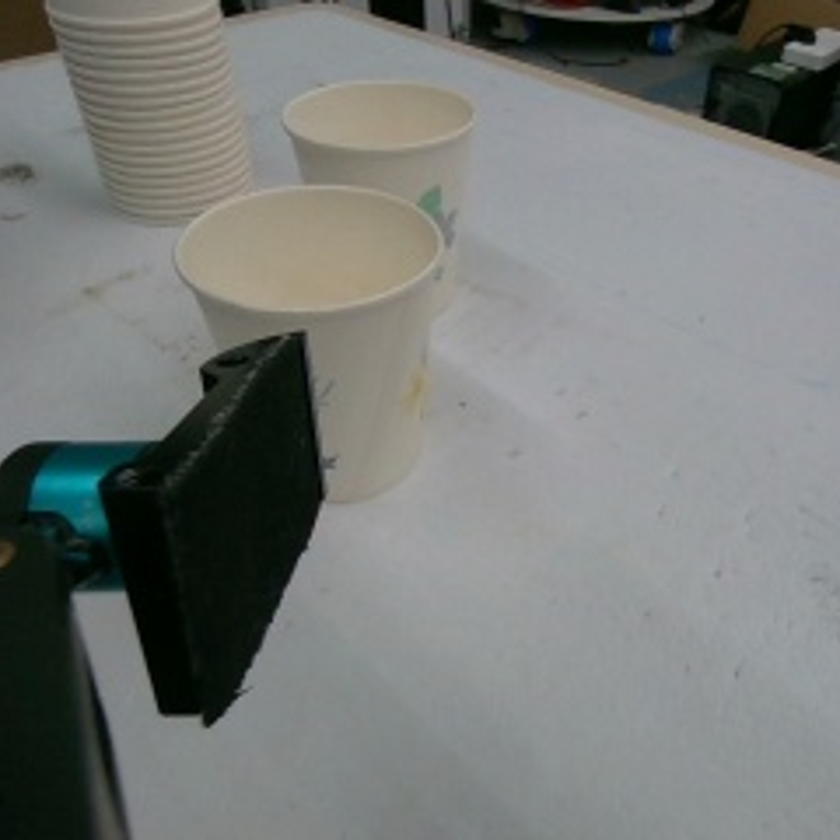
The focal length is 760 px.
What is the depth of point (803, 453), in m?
0.27
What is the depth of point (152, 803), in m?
0.17
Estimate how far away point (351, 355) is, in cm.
20.7
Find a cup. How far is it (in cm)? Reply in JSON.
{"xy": [302, 257], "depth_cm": 24.2}
